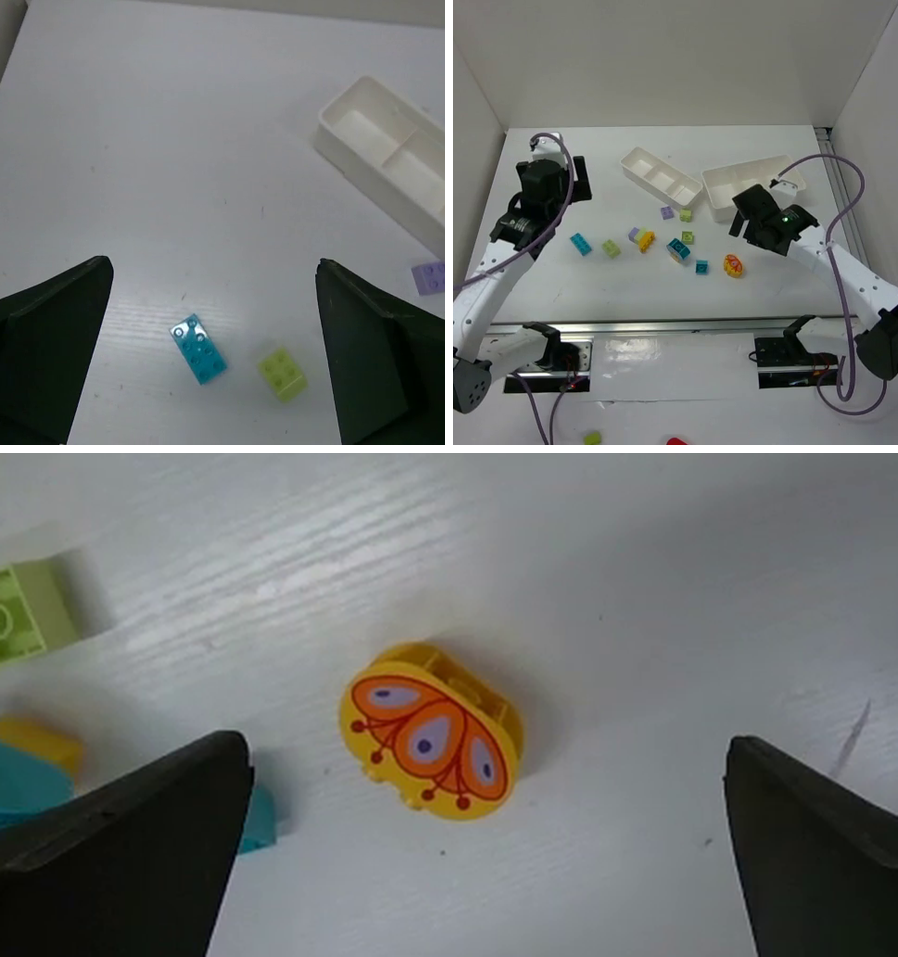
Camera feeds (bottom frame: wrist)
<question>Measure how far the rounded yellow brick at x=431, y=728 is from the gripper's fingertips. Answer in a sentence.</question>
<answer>The gap from the gripper tips to the rounded yellow brick at x=431, y=728 is around 121 mm.</answer>
